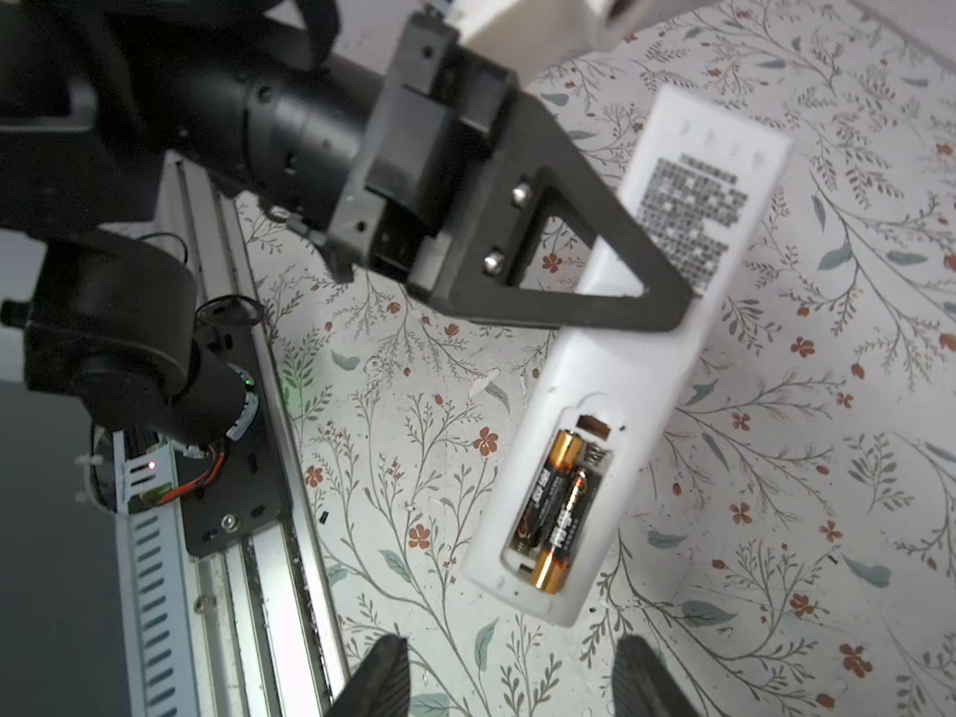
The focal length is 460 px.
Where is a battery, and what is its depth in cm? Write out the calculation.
Location: (550, 486)
Endpoints: (521, 551), (573, 433)
Size in the image = √((573 - 521)² + (551 - 433)²) = 129 px
True size ≈ 4.6 cm
Distance = focal length · true size / size in the image = 460 · 4.6 / 129 = 16.4 cm
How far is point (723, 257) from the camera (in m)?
0.154
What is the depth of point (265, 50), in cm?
14.9
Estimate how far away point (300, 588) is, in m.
0.311
